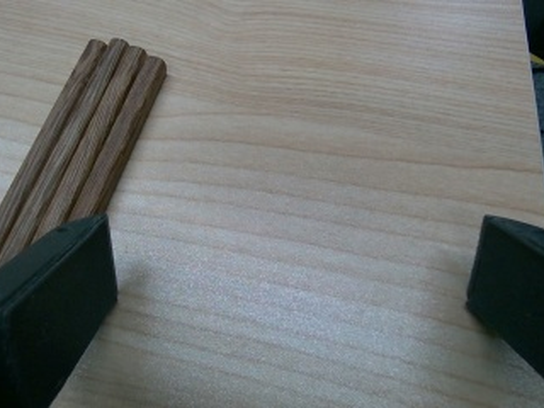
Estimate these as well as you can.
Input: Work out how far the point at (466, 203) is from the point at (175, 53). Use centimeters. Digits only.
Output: 11.1
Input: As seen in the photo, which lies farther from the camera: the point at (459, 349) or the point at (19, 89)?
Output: point at (19, 89)
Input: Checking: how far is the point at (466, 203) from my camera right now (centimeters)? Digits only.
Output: 11.1
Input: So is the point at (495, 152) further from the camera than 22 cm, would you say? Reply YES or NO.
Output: NO
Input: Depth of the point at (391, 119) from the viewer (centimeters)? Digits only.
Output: 12.4
